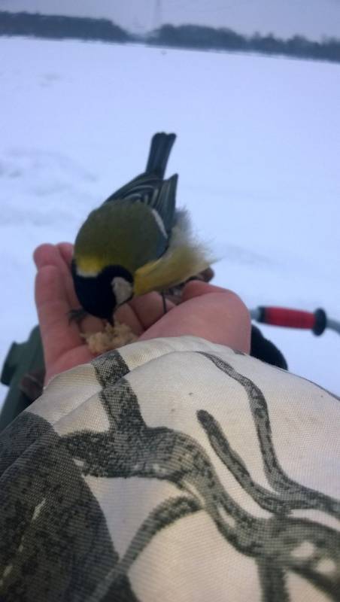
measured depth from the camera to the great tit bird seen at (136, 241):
484 mm
